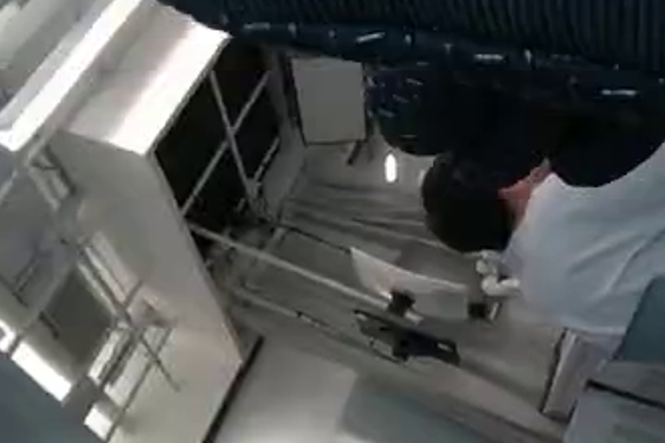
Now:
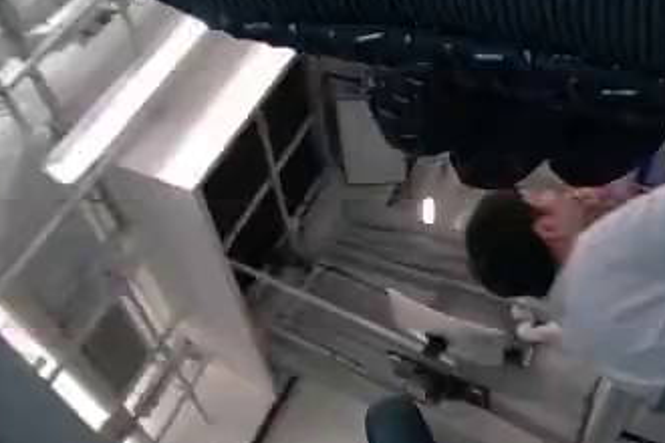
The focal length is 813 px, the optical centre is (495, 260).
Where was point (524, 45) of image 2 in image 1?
on the gripper
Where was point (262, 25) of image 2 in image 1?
on the gripper
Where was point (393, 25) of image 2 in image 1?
on the gripper
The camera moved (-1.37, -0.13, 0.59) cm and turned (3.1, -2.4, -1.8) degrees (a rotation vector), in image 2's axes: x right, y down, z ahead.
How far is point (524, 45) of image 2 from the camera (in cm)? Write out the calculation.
Same point in image 1: it moves with the camera, so can't triangulate
Depth by eye ~ 8.4 cm
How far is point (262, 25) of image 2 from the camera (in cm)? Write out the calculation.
Same point in image 1: it moves with the camera, so can't triangulate
Depth by eye ~ 9.3 cm
